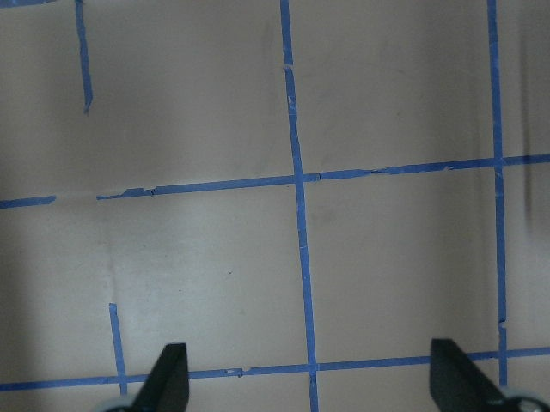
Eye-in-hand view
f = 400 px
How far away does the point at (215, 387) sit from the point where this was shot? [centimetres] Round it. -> 51 centimetres
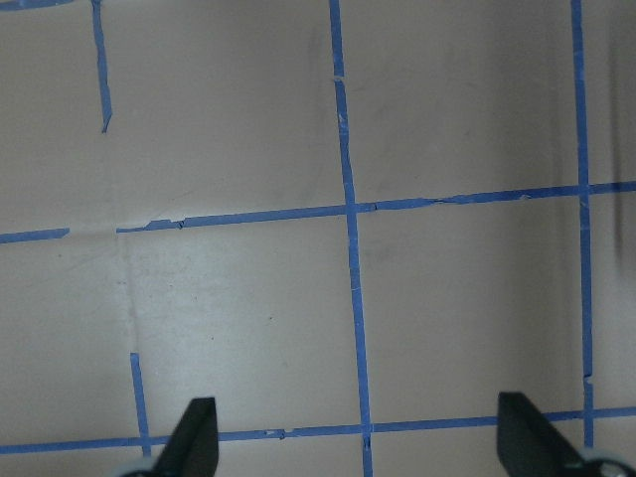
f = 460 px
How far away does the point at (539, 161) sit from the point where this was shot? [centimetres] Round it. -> 47 centimetres
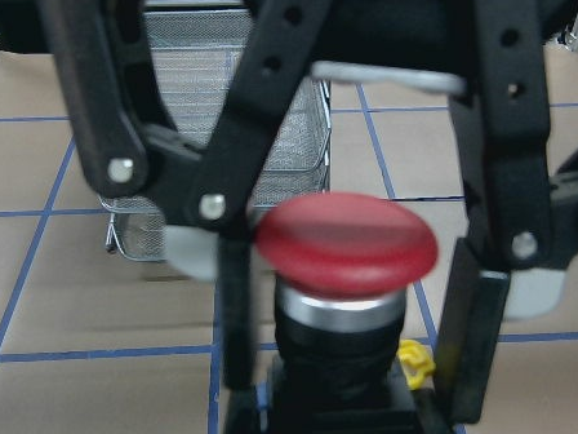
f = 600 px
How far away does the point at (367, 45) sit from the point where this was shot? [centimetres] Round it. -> 11 centimetres
